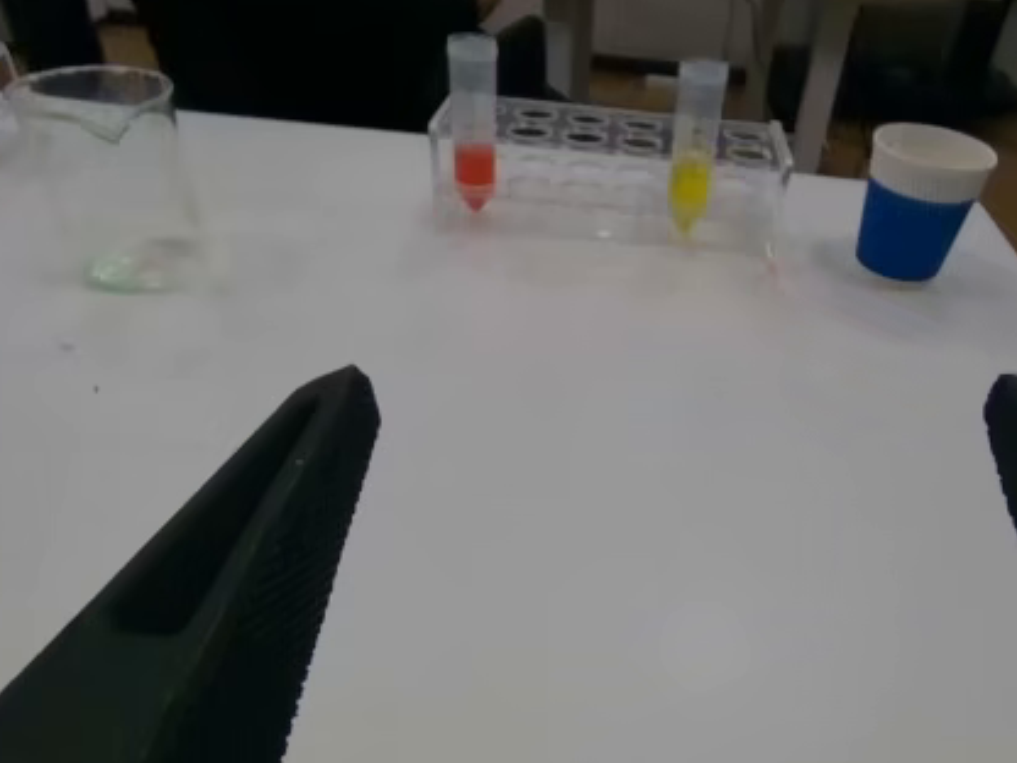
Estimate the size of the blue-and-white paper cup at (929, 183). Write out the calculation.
Physical size ≈ 10.1 cm
Opposite edges: (915, 279), (938, 127)
Size in the image = √((938 − 915)² + (279 − 127)²) = 154 px
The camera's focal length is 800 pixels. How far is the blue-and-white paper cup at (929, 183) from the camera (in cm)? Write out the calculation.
Distance = focal length × physical size ÷ size in the image = 800 × 10.1 ÷ 154 = 52.5 cm
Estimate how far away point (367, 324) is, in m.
0.46
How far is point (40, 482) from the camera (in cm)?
34.4
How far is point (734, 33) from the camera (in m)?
3.26
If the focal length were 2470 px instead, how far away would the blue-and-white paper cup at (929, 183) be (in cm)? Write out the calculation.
Distance = focal length × physical size ÷ size in the image = 2470 × 10.1 ÷ 154 = 162.0 cm
